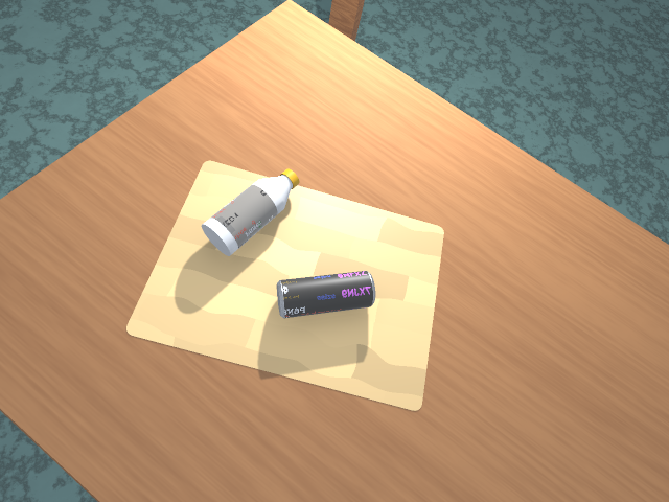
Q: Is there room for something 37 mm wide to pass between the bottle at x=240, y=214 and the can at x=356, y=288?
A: yep
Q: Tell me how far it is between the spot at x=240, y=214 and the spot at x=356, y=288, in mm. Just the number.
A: 193
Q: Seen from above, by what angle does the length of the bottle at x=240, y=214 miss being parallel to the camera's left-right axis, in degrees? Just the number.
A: 49
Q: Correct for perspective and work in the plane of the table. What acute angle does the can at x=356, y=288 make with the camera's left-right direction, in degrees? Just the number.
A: 10
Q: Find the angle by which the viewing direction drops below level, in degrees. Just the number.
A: 64
